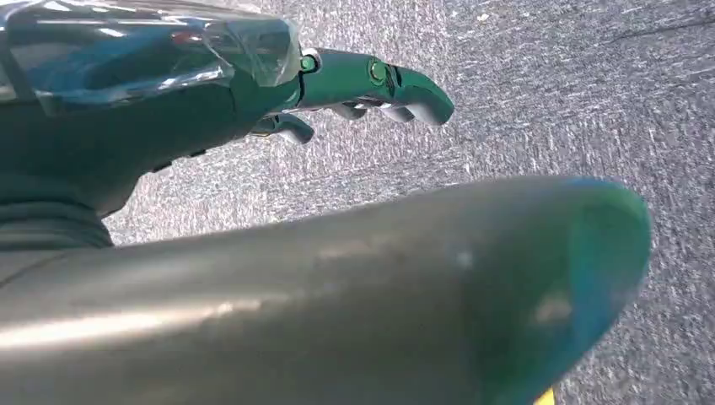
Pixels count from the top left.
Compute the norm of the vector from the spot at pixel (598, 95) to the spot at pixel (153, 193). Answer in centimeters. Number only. 103.5
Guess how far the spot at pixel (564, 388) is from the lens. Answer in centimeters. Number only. 47.4
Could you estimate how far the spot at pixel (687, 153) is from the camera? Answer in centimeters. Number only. 46.6
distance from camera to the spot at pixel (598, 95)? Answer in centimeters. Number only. 53.0
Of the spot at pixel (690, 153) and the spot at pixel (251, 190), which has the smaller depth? spot at pixel (690, 153)
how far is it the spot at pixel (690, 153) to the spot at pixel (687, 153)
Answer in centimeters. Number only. 0.3
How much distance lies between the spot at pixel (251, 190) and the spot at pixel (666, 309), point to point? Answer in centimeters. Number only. 74.6
